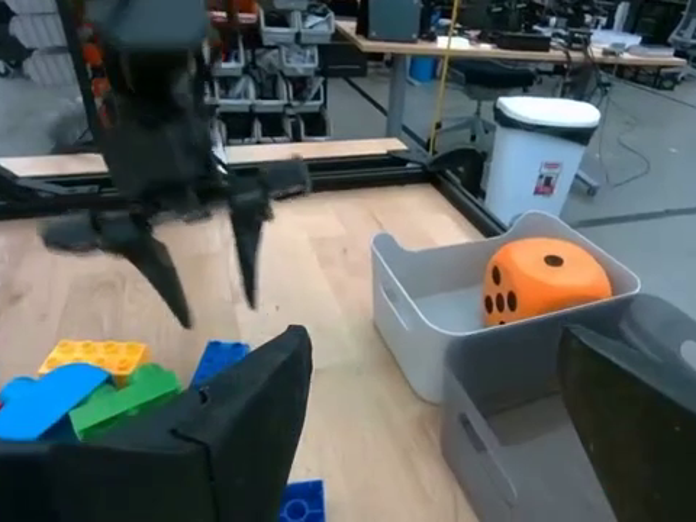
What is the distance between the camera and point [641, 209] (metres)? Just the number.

2.56

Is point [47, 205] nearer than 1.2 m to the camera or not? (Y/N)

Y

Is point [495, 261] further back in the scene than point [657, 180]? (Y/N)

N

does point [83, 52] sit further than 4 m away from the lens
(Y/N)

N

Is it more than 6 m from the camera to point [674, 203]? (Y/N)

N

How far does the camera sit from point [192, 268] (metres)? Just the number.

0.49

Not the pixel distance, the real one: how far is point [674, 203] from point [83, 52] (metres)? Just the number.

3.22

